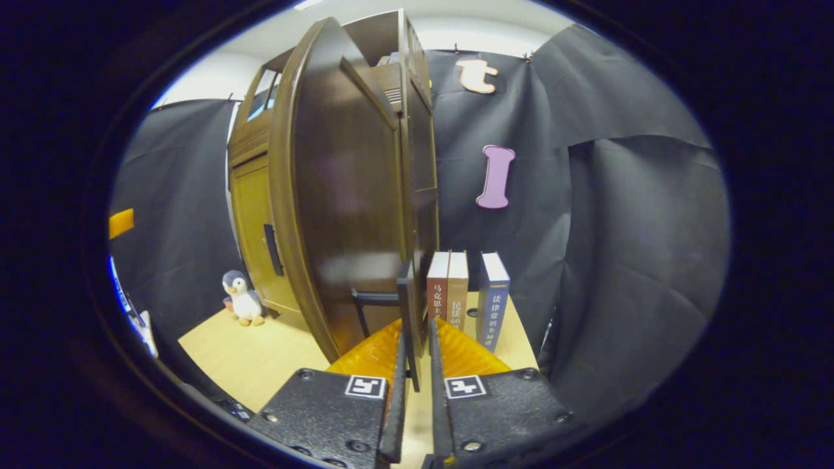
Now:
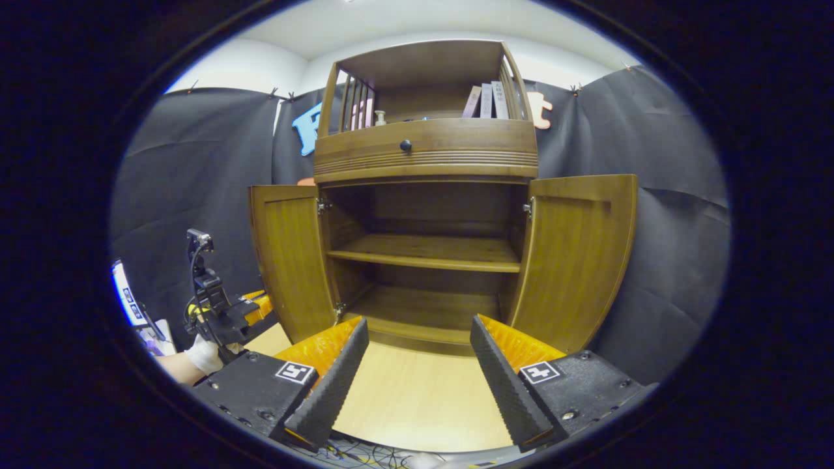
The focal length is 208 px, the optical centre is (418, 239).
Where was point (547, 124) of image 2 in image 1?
[491, 88]
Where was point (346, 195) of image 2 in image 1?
hidden
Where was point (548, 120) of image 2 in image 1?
[492, 84]
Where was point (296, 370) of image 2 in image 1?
on the gripper
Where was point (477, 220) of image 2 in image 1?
hidden
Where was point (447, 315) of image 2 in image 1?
hidden
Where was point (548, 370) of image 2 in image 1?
on the gripper
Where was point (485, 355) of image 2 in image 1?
on the gripper
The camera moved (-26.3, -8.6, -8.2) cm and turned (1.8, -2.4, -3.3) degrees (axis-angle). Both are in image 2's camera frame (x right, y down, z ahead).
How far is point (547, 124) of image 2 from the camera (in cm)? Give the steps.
In image 1: (491, 88)
Lens distortion: too large to triangulate
Depth by eye ≈ 79.2 cm
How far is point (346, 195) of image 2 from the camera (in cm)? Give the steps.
In image 1: hidden, so can't triangulate
Depth by eye ≈ 69.3 cm
